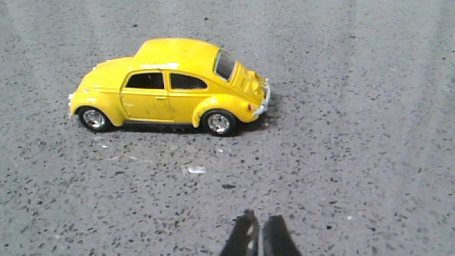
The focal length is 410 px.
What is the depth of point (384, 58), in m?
0.283
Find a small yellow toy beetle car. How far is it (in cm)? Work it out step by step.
Location: (177, 80)
Edges: (80, 83), (269, 89)
Span in pixels = √((269 − 80)² + (89 − 83)²) = 189 px
Actual span ≈ 10.5 cm
Depth = focal length × actual span / span in pixels = 410 × 10.5 / 189 = 22.8 cm
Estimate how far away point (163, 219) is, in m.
0.176
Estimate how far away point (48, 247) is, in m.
0.167
